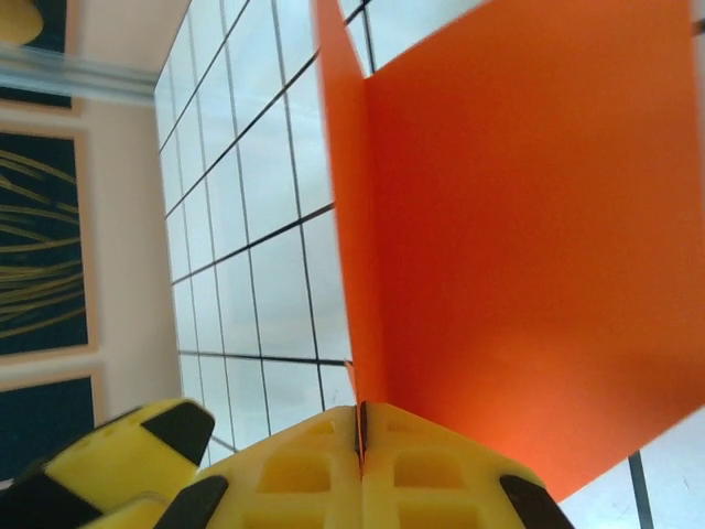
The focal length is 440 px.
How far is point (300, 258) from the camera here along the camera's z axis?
31.7 centimetres

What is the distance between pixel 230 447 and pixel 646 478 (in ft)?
1.377

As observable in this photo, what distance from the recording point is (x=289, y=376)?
1.126ft

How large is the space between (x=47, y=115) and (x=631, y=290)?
2.505 ft

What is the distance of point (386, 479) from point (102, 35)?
69.9cm

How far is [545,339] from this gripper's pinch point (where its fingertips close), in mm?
87

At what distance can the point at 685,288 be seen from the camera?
12.4 centimetres

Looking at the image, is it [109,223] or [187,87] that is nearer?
[187,87]

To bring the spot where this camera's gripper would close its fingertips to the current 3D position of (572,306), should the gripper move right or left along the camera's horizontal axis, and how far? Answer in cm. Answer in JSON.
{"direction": "right", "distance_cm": 7.1}

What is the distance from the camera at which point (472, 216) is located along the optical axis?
166 millimetres

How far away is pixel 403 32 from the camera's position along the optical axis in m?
0.216

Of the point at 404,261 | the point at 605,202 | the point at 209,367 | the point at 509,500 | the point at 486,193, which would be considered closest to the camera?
the point at 509,500

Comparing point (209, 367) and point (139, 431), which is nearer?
point (139, 431)

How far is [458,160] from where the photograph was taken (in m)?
0.169

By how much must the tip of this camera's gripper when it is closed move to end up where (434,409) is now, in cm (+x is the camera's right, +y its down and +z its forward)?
(3.2, 2.3, 8.6)

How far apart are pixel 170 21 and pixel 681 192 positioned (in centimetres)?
59.6

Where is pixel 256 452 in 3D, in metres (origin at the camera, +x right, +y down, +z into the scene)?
(-0.016, 0.030, 0.071)

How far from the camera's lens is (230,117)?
16.21 inches

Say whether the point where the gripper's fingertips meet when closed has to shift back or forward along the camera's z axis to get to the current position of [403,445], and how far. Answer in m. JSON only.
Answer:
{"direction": "back", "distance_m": 0.021}

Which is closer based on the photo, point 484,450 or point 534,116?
point 484,450

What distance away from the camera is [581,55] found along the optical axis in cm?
14.0

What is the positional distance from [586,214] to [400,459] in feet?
0.357

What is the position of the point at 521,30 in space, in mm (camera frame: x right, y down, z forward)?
(60, -85, 153)

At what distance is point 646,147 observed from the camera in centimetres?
12.8

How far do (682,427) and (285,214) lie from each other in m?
0.267

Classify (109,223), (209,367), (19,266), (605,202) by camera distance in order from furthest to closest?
1. (109,223)
2. (19,266)
3. (209,367)
4. (605,202)

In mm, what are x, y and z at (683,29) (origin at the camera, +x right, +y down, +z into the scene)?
(93, -68, 122)
